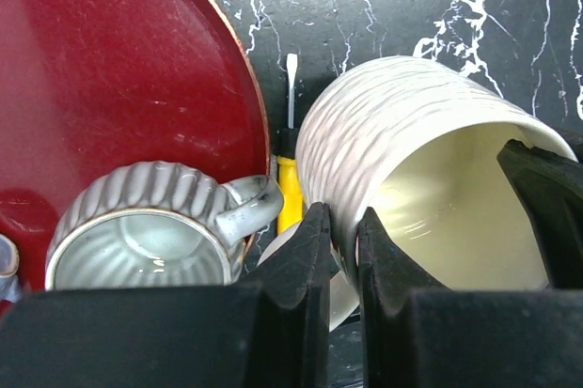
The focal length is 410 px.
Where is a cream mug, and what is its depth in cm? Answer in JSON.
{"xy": [155, 225], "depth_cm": 26.7}
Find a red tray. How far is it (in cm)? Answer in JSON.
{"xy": [108, 83], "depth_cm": 24.4}
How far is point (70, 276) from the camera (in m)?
0.207
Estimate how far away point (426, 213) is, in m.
0.202
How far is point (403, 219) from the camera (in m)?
0.199
